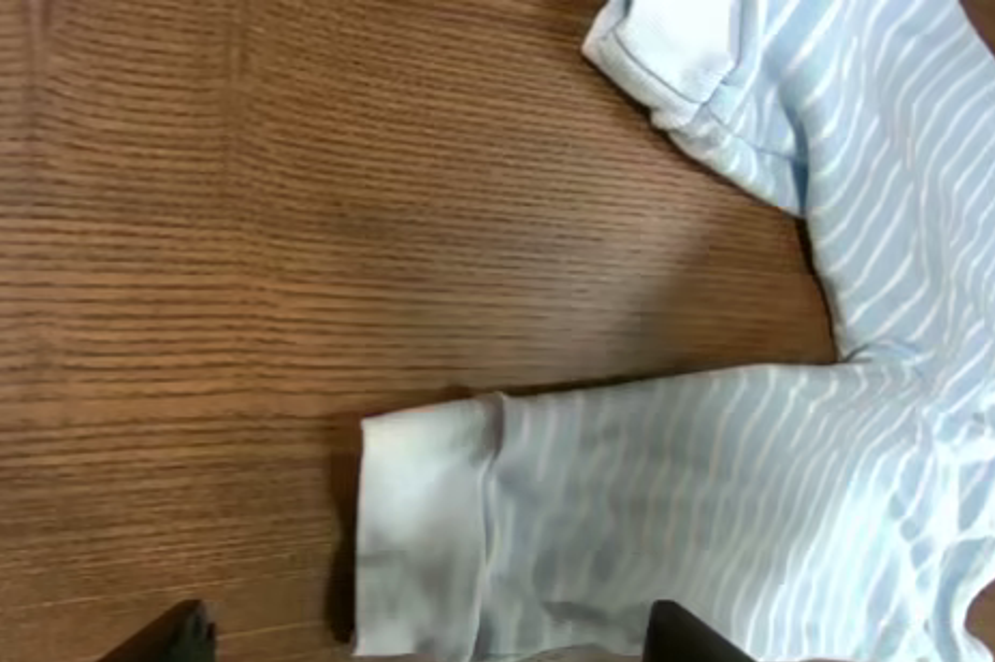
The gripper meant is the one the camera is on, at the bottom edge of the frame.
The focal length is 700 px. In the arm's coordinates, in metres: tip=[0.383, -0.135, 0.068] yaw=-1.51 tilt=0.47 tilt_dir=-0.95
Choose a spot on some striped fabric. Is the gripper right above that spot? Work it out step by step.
Striped fabric: at (789, 495)
Where the gripper would land: (298, 461)
Error right in the image ~ 0.167 m
Error up in the image ~ -0.031 m
Image right, in the arm's axes = (cos(yaw), sin(yaw)) = (cos(-1.51), sin(-1.51)) = (0.061, -0.998)
Image up, in the arm's axes = (-sin(yaw), cos(yaw)) = (0.998, 0.061)
Move = error right * image right + error up * image up = 0.167 * (0.061, -0.998) + (-0.031) * (0.998, 0.061) = (-0.021, -0.169) m
New position = tip + move = (0.383, -0.135) + (-0.021, -0.169) = (0.362, -0.304) m
Length of the move = sqrt((-0.021)**2 + (-0.169)**2) = 0.170 m
Lined up (within 0.02 m)? 0.170 >= 0.02, so no
